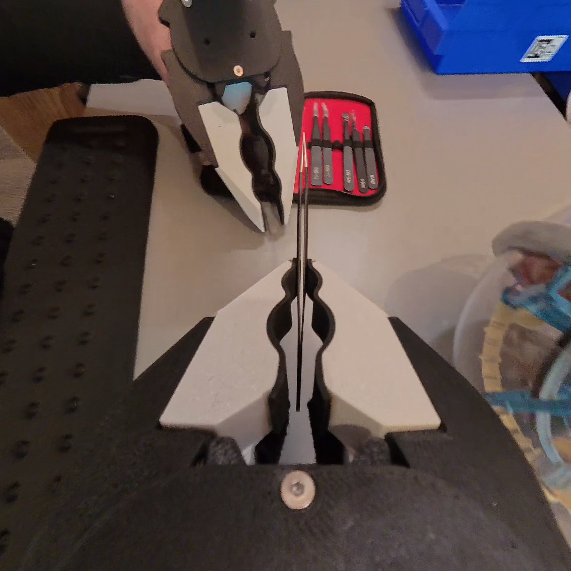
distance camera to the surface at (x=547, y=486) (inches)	5.0
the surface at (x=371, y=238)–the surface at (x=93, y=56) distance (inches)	11.2
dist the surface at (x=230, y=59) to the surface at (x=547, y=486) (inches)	11.8
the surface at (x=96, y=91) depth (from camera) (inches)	14.1
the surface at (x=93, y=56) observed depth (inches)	10.1
